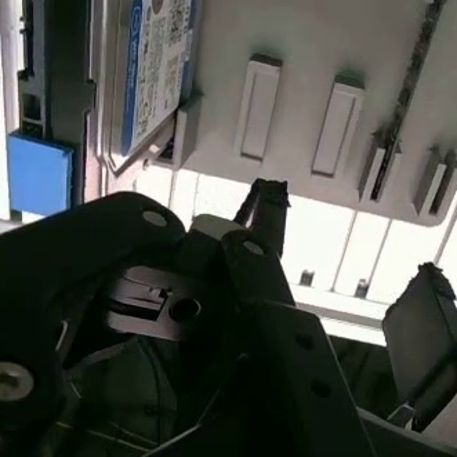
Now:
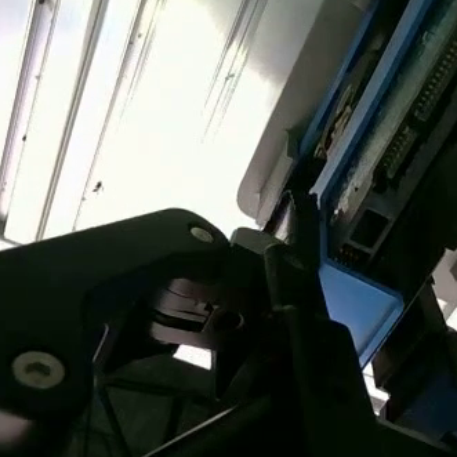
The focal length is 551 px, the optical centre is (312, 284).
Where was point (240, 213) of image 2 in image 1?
hidden
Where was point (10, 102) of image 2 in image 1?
out of view
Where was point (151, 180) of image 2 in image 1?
hidden
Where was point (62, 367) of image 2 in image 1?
on the gripper
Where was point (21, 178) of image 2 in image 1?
out of view
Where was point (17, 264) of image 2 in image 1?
on the gripper
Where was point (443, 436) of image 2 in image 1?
on the gripper
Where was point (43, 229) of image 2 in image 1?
out of view
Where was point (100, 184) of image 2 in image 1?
hidden
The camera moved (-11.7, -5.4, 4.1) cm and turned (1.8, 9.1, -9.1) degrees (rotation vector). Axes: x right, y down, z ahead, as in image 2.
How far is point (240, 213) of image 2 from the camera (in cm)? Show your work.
In image 1: hidden, so can't triangulate
Estimated depth ≈ 28.0 cm
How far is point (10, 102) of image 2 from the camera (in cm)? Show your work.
In image 1: out of view, so can't triangulate
Estimated depth ≈ 24.9 cm
